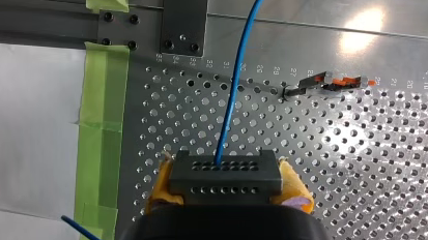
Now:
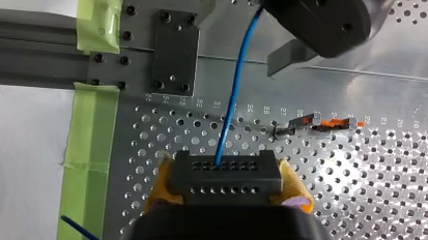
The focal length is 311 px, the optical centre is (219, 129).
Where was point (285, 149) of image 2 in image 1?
[294, 110]
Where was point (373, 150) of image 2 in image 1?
[381, 111]
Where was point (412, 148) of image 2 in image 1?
[421, 110]
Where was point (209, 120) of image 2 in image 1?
[219, 81]
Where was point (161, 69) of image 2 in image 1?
[170, 29]
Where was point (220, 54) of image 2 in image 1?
[230, 12]
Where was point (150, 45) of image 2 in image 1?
[159, 2]
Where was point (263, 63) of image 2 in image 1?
[274, 22]
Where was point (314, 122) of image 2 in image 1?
[326, 80]
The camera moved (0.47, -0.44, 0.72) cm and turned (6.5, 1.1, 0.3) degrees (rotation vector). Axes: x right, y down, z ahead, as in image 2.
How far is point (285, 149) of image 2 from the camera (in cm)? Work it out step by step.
Same point in image 1: (294, 110)
Lens distortion: small
Corrected for the turn = (294, 110) rotated by (-6.5, -1.1, -0.3) degrees = (288, 145)
Parallax in y = 145 - 149 = -4 px, too small to triangulate
Estimated depth ~ 36.8 cm
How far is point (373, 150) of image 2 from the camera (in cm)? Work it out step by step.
Same point in image 1: (381, 111)
Lens distortion: small
Corrected for the turn = (381, 111) rotated by (-6.5, -1.1, -0.3) degrees = (373, 145)
Parallax in y = 145 - 150 = -5 px, too small to triangulate
Estimated depth ~ 37.3 cm
